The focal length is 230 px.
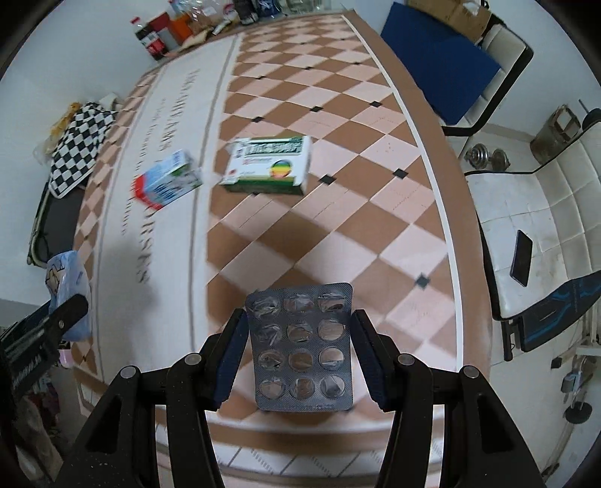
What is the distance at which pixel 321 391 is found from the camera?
10.8 cm

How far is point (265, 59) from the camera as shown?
1.100ft

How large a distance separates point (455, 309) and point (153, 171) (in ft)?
1.295

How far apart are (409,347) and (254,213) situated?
0.222 meters

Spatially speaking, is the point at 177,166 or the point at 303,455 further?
the point at 177,166

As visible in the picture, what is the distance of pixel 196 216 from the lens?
0.273 meters

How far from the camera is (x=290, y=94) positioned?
0.966 feet

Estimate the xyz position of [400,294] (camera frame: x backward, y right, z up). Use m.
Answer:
(-0.213, 0.103, -0.038)

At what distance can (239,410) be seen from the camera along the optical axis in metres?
0.215

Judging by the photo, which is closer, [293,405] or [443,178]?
[293,405]

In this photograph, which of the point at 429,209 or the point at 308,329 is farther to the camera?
the point at 429,209

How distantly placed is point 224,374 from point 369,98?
0.359m

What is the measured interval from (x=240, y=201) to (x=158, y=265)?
142mm

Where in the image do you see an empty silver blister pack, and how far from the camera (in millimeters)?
(302, 347), 114 millimeters

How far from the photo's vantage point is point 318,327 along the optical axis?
4.55 inches

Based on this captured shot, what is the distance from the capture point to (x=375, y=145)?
251 millimetres

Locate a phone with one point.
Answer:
(522, 257)

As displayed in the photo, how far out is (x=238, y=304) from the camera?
0.785 feet

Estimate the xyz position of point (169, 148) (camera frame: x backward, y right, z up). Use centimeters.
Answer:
(-31.9, -21.6, 18.3)
